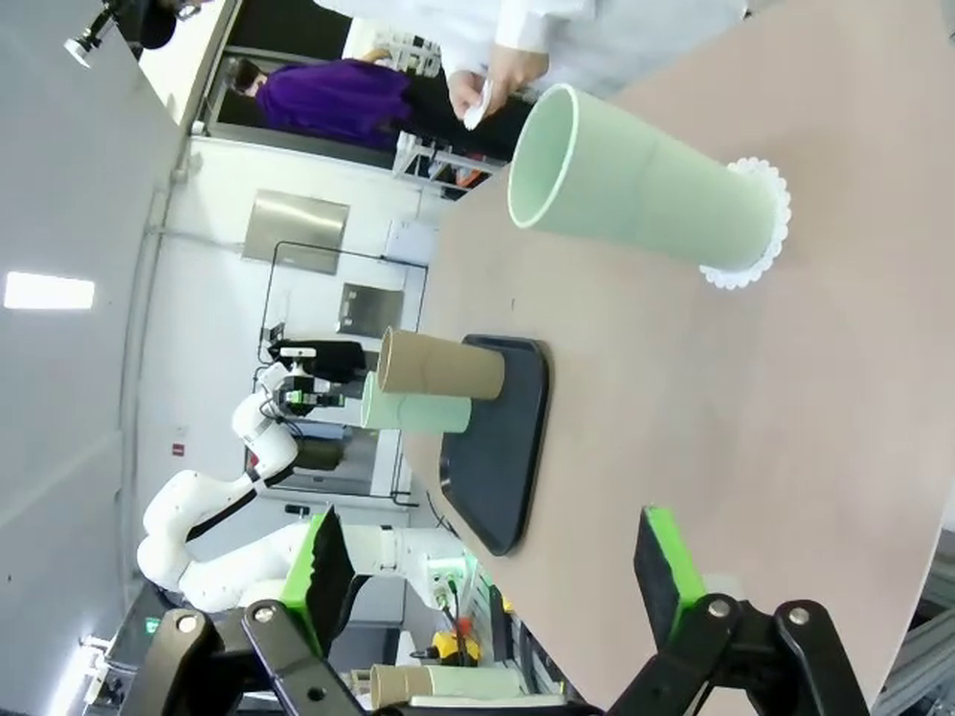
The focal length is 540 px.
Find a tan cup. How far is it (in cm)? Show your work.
Pixel: (415, 364)
Opposite edges: (439, 394), (443, 340)
Span in the image = √((443 - 439)² + (394 - 340)²) = 54 px
Real span ≈ 6.8 cm
Distance from the camera = focal length · real span / span in the image = 540 · 6.8 / 54 = 68.0 cm
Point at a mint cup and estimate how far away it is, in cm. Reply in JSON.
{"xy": [594, 172], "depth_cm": 25.7}
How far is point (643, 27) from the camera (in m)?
0.637
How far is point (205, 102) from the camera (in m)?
4.010
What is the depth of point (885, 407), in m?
0.222
